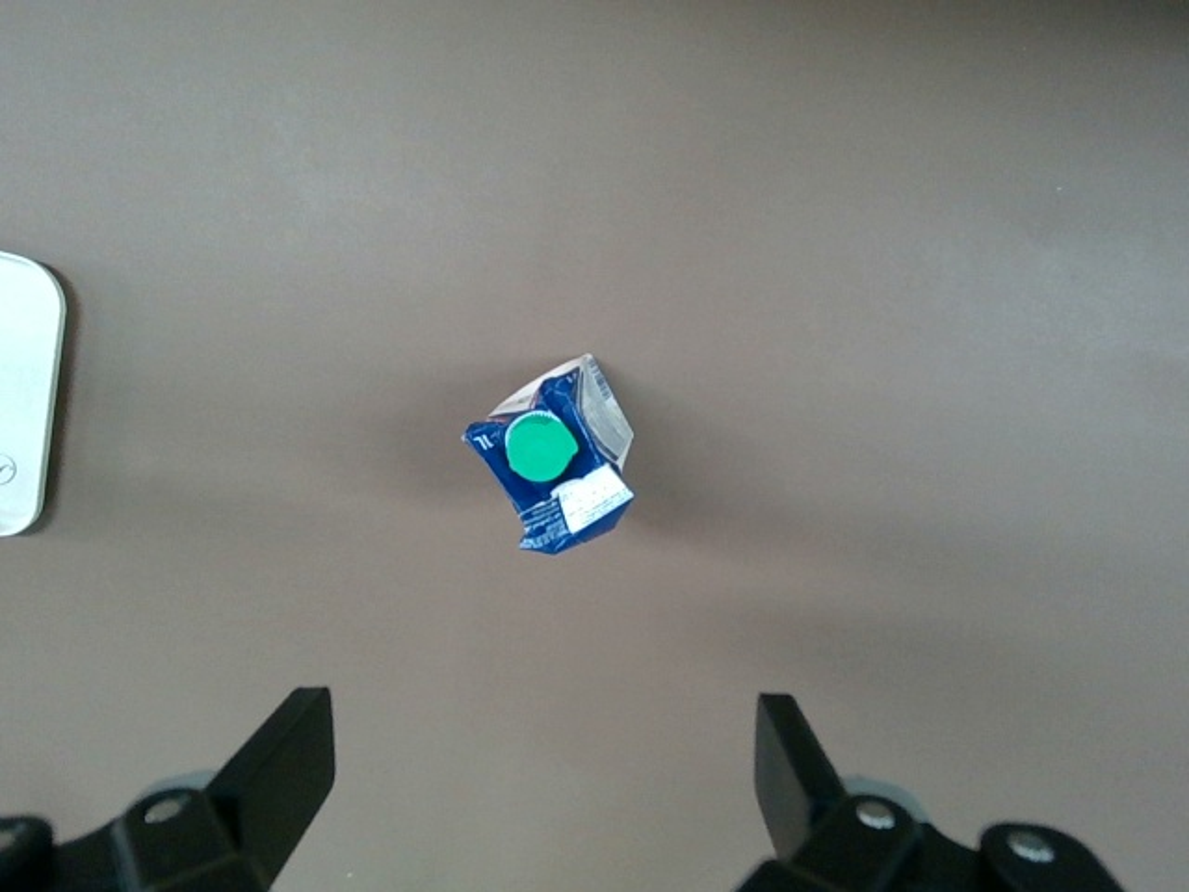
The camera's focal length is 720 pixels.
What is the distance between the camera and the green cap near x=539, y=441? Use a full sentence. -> The range from the camera to the green cap near x=539, y=441 is 13.5 inches.
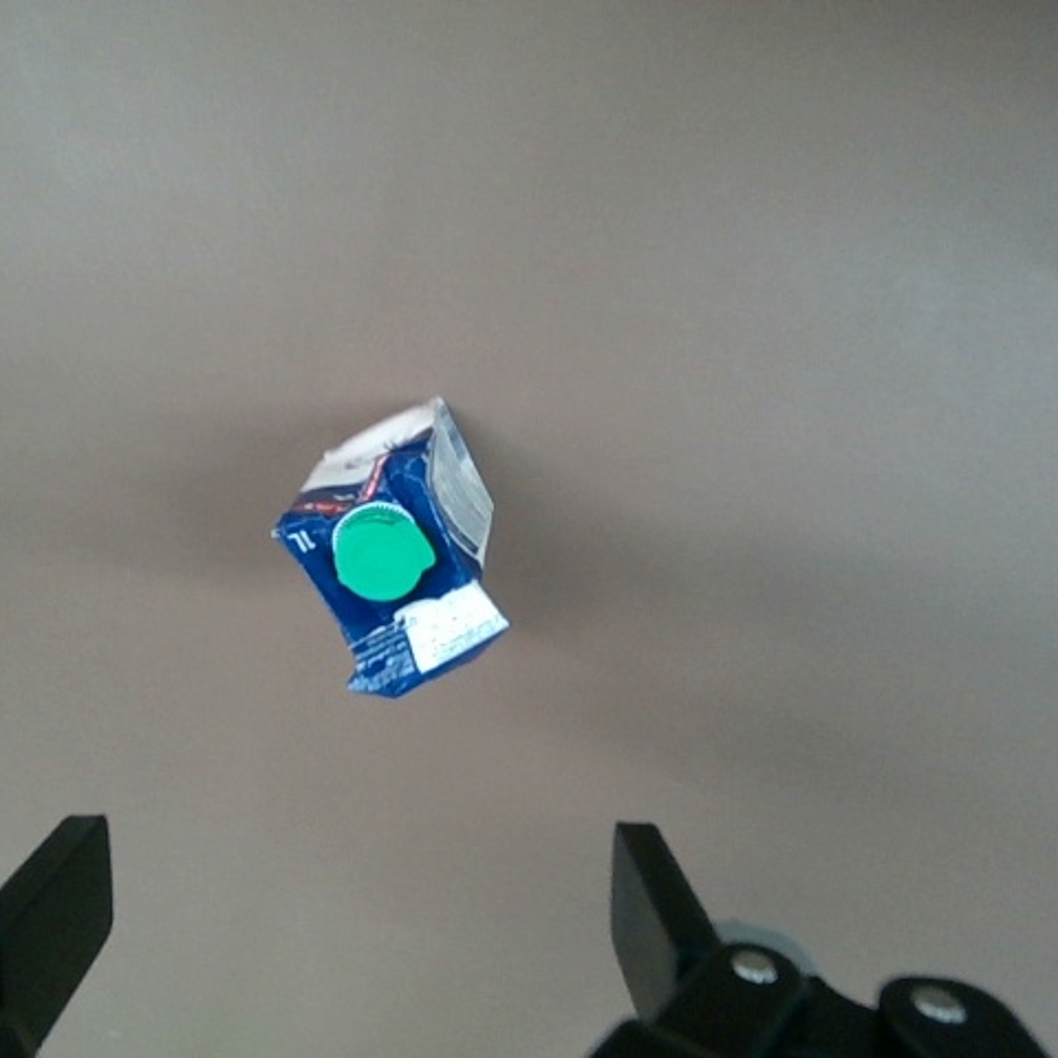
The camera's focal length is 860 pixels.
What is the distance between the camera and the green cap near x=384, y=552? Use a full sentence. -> The range from the camera to the green cap near x=384, y=552 is 11.5 inches.
